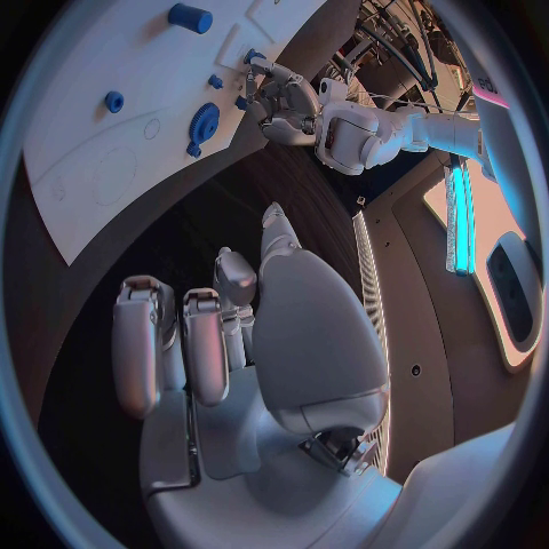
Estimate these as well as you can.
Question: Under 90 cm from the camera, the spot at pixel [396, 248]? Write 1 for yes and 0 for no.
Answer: 0

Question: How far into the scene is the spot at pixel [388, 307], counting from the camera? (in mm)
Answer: About 1364 mm

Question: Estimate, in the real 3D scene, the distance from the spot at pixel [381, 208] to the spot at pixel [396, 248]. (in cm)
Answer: About 89.2 cm

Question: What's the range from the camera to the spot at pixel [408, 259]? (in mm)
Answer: About 1394 mm

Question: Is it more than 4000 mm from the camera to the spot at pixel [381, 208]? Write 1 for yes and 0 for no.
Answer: 0

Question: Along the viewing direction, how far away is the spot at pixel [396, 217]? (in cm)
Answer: About 181.8 cm

